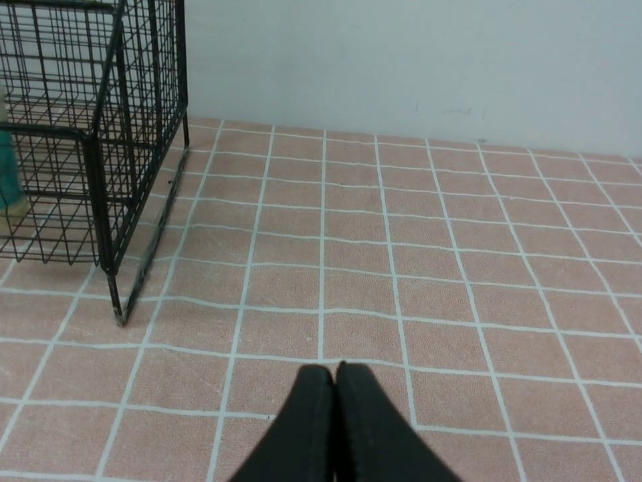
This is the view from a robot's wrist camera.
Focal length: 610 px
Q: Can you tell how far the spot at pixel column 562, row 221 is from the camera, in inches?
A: 19.9
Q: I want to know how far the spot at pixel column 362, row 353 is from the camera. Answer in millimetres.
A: 358
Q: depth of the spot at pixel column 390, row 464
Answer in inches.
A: 3.1
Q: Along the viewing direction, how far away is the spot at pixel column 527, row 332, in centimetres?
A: 38.8
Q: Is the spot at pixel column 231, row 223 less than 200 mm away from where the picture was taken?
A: nope
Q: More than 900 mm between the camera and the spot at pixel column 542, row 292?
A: nope
